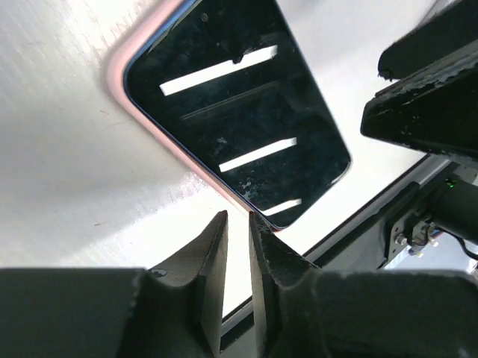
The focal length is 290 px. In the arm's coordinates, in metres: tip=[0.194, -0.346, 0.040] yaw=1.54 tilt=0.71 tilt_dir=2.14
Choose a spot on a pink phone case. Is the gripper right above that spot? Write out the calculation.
Pink phone case: pixel (125, 52)
Where the gripper would land: (211, 195)
Error right in the picture ≈ -0.034 m
Error up in the picture ≈ 0.077 m
Picture right, in the arm's axes = (cos(yaw), sin(yaw)) = (cos(1.54), sin(1.54)) = (0.031, 1.000)
Picture up, in the arm's axes = (-sin(yaw), cos(yaw)) = (-1.000, 0.031)
Move = error right * picture right + error up * picture up = -0.034 * (0.031, 1.000) + 0.077 * (-1.000, 0.031) = (-0.078, -0.032) m
Target = tip + move = (0.194, -0.346) + (-0.078, -0.032) = (0.116, -0.378) m
Length of the move = sqrt((-0.078)^2 + (-0.032)^2) = 0.084 m
Lined up (within 0.02 m)? 0.084 >= 0.02, so no
